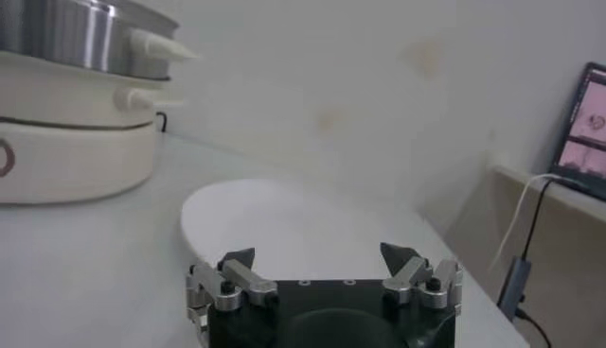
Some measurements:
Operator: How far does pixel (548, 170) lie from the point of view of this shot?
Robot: 68.4 cm.
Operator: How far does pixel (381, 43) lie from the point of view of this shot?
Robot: 66.6 cm.
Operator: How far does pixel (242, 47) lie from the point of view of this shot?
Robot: 67.9 cm.
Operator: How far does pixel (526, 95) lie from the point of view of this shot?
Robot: 68.7 cm.
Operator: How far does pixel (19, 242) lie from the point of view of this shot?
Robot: 27.4 cm.
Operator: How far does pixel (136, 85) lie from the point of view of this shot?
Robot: 33.8 cm.
